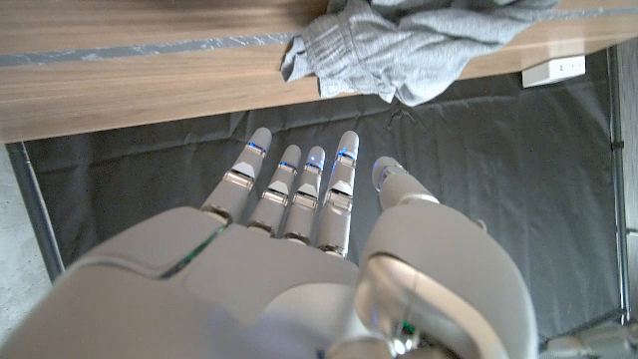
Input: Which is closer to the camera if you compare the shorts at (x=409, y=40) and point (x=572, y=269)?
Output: the shorts at (x=409, y=40)
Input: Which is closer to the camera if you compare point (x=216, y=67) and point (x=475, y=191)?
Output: point (x=216, y=67)
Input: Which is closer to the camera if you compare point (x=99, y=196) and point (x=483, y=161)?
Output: point (x=99, y=196)
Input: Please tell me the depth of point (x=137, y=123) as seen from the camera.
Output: around 42.2 cm
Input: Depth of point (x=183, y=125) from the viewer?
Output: around 45.7 cm
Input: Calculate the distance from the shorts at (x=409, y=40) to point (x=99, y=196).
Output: around 57.7 cm
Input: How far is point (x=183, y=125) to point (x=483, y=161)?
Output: around 78.5 cm
